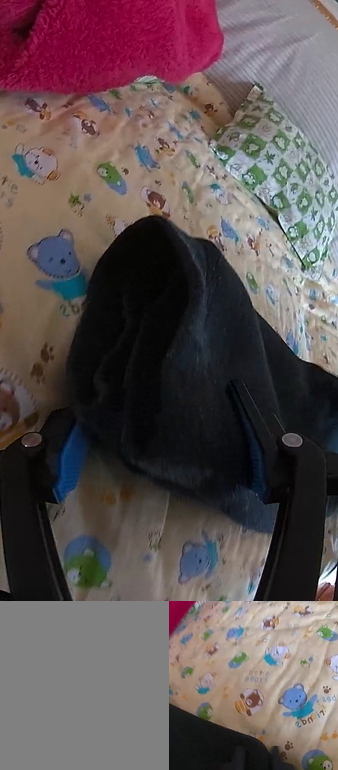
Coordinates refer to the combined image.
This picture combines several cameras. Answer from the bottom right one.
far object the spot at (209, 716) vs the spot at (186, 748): the spot at (209, 716)
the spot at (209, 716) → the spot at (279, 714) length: 0.08 m
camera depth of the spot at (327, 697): 0.13 m
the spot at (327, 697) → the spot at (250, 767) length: 0.09 m
